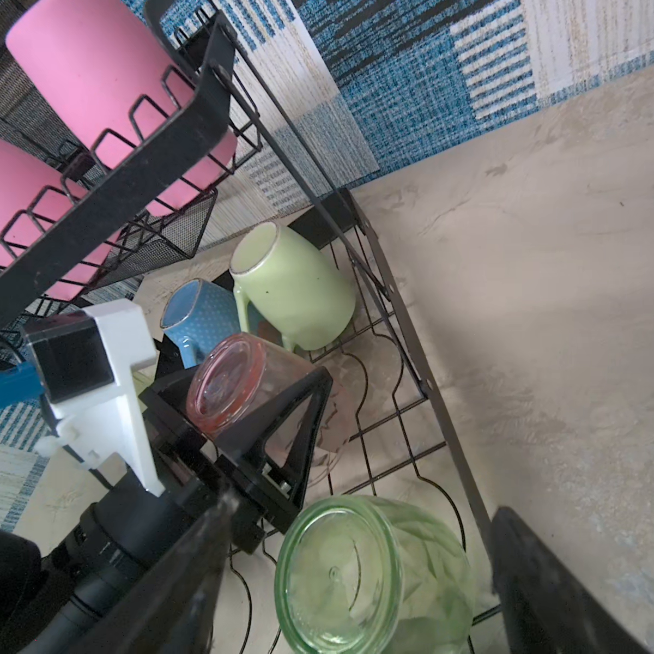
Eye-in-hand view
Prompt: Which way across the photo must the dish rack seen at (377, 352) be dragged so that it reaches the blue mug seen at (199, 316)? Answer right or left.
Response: left

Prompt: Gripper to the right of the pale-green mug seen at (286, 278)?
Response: yes

